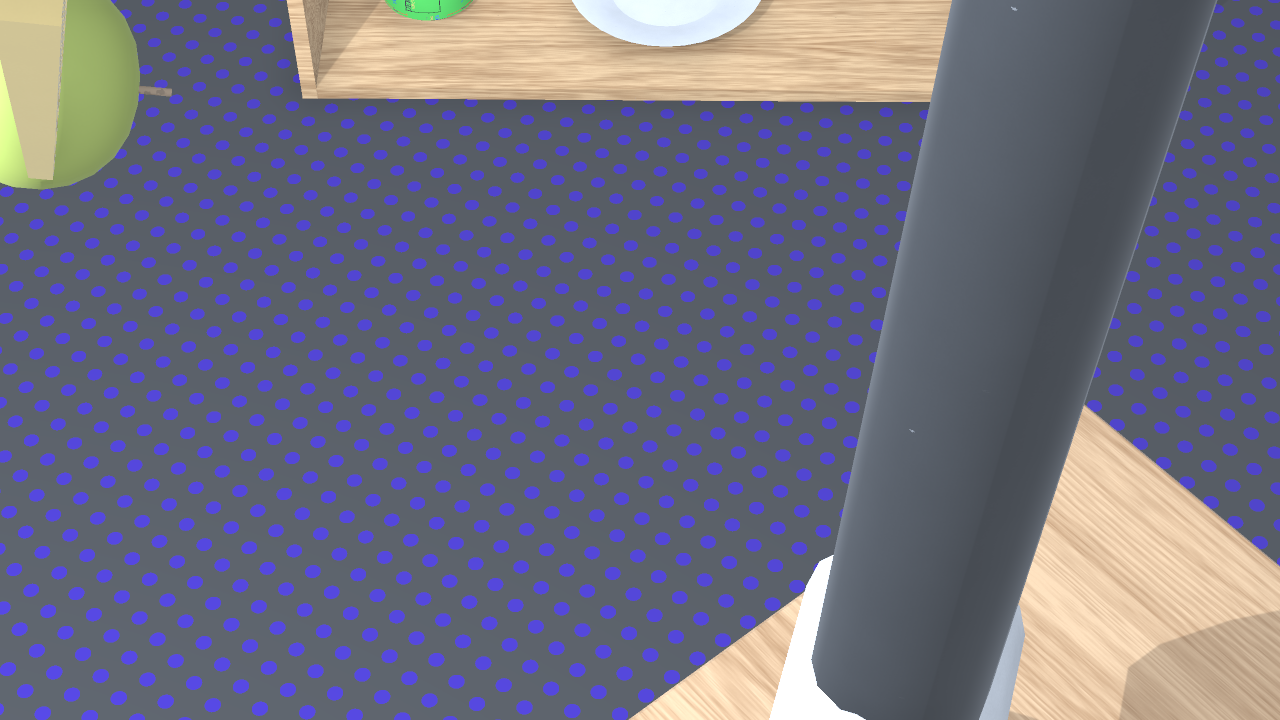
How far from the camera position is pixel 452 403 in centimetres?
192.5

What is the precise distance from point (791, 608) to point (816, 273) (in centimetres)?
94.6

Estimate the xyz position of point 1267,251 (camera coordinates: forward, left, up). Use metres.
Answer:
(2.015, -0.512, 0.089)

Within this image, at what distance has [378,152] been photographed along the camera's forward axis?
2096 millimetres

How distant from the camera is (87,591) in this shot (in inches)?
71.56

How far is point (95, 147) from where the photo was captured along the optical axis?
75.4 cm

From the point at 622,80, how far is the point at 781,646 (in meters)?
1.125

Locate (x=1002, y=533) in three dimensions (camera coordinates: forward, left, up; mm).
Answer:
(770, -113, -54)

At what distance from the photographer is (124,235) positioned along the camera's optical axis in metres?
2.039

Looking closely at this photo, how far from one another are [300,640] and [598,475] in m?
0.260

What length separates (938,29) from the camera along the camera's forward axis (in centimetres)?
216.4

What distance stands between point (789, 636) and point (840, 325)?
3.007 feet

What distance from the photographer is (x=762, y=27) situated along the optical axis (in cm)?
216.8

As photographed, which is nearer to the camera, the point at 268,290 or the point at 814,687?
the point at 814,687

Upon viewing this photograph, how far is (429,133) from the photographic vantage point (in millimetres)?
2109

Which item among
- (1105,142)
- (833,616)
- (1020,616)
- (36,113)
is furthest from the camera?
(1020,616)

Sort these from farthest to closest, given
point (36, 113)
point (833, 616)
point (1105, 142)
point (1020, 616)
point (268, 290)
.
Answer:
point (268, 290) > point (1020, 616) > point (833, 616) > point (36, 113) > point (1105, 142)

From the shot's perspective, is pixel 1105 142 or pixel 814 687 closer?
pixel 1105 142

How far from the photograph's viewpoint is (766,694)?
1052mm

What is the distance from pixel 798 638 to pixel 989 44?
35.0cm

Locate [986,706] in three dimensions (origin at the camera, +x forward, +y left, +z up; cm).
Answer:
(89.1, -12.5, -12.5)

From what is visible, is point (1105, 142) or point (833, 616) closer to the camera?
point (1105, 142)

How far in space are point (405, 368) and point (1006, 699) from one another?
3.582 feet
